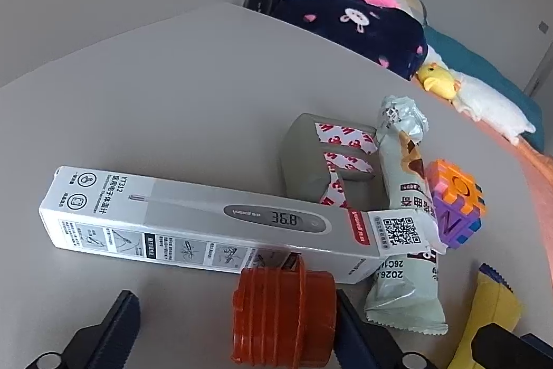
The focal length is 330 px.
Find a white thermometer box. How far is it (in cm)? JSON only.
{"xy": [93, 211], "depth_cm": 11.5}
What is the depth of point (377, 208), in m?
0.188
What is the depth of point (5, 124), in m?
0.171
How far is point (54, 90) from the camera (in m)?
0.201
